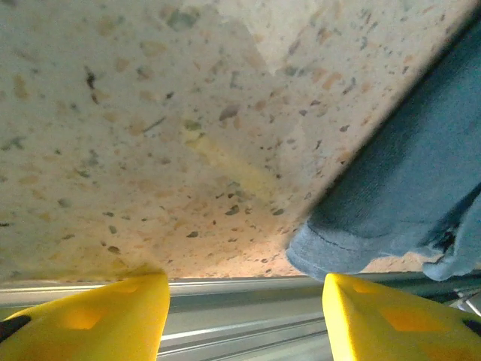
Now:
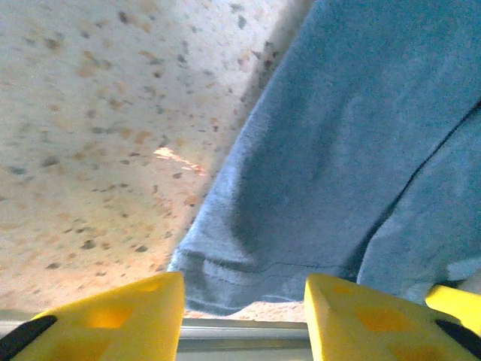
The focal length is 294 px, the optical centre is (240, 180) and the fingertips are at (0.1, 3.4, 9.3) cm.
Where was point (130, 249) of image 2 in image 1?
[268, 213]
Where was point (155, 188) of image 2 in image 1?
[319, 143]
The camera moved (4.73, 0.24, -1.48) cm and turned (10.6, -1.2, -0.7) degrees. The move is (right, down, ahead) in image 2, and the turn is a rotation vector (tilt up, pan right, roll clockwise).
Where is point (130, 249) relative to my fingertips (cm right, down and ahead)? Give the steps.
Same point in image 1: (268, 213)
Lens distortion: small
With the camera's turn undone = (268, 213) rotated by (-10.6, 1.2, 0.7) degrees = (275, 270)
Shift in x = 275 - 130 = 145 px
Pixels from centre = 275 - 240 = 35 px
Depth = (focal length · move right - pixels from centre · move ahead) / shift = (294 · 4.73 - 35 · (-1.48)) / 145 = (1390.62 - (-51.8)) / 145 = 1442.42 / 145 = 9.9 cm
Right of the camera = (x - centre x) · depth / focal length = (130 - 240) · 9.9 / 294 = -3.7 cm
Down from the camera = (y - centre y) · depth / focal length = (249 - 180) · 9.9 / 294 = 2.3 cm
From the fingertips = (right, down, depth) - fingertips = (-3.7, 2.3, 9.9) - (0.1, 3.4, 9.3) = (-3.8, -1.1, 0.6) cm
Between the fingers? maybe
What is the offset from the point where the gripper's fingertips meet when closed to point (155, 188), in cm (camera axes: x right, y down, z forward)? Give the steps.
Same point in image 1: (319, 143)
Lens distortion: small
With the camera's turn undone = (319, 143) rotated by (-10.6, 1.2, 0.7) degrees = (325, 199)
Shift in x = 325 - 155 = 170 px
Pixels from centre = 325 - 240 = 85 px
Depth = (focal length · move right - pixels from centre · move ahead) / shift = (294 · 4.73 - 85 · (-1.48)) / 170 = (1390.62 - (-125.8)) / 170 = 1516.42 / 170 = 8.9 cm
Right of the camera = (x - centre x) · depth / focal length = (155 - 240) · 8.9 / 294 = -2.6 cm
Down from the camera = (y - centre y) · depth / focal length = (188 - 180) · 8.9 / 294 = 0.2 cm
From the fingertips = (right, down, depth) - fingertips = (-2.6, 0.2, 8.9) - (0.1, 3.4, 9.3) = (-2.7, -3.2, -0.4) cm
Between the fingers? no
